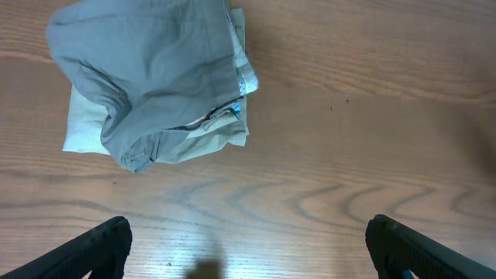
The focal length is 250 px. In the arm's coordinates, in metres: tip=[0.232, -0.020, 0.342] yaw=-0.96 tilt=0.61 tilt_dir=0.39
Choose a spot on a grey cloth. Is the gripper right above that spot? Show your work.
Grey cloth: pixel (142, 51)
Going straight down, the gripper lands at: (218, 186)
Gap right in the picture: about -0.123 m
Gap up in the picture: about 0.207 m
Picture right, in the arm's axes = (cos(yaw), sin(yaw)) = (cos(-0.96), sin(-0.96)) = (0.574, -0.819)
Picture up, in the arm's axes = (-sin(yaw), cos(yaw)) = (0.819, 0.574)
Move = gap right * picture right + gap up * picture up = -0.123 * (0.574, -0.819) + 0.207 * (0.819, 0.574) = (0.099, 0.220) m
New position = tip + move = (0.232, -0.020) + (0.099, 0.220) = (0.331, 0.200) m
Length of the move = sqrt(0.099^2 + 0.220^2) = 0.241 m
Lined up (within 0.02 m)? 0.241 >= 0.02, so no
